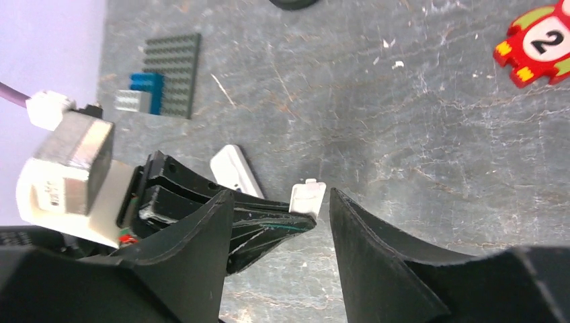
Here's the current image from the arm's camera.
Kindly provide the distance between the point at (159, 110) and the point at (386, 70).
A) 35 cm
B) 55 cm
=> A)
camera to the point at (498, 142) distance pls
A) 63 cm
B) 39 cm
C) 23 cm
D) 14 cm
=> C)
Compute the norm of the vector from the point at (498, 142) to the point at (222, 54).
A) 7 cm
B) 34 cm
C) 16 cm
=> B)
